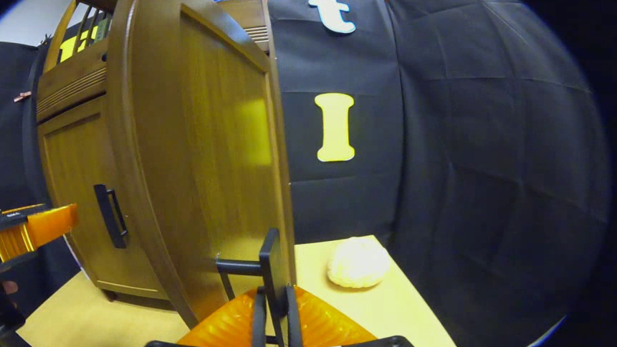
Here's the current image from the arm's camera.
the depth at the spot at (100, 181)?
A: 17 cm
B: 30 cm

B

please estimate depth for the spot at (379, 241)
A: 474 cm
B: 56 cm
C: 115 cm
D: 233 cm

C

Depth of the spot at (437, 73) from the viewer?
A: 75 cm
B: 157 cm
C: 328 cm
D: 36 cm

A

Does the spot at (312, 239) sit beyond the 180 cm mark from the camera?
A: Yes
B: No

B

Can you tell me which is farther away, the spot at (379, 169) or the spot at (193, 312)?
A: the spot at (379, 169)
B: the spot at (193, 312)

A

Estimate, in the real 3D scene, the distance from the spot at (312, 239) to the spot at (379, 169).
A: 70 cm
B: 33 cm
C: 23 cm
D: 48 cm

D

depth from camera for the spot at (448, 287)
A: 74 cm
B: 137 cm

A

